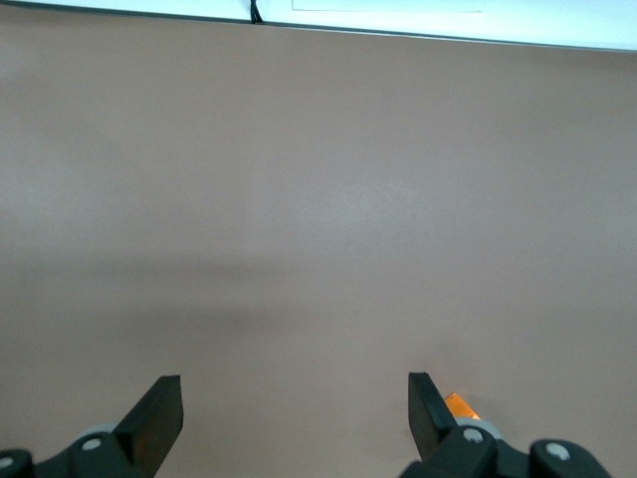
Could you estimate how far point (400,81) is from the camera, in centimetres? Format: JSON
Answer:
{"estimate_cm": 57.6}
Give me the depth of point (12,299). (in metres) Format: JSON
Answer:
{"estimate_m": 0.554}
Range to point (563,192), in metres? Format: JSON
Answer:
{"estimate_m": 0.592}
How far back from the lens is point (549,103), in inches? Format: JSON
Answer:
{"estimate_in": 23.1}
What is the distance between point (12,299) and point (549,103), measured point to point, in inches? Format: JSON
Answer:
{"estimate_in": 33.7}
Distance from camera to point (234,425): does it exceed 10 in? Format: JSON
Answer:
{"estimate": true}
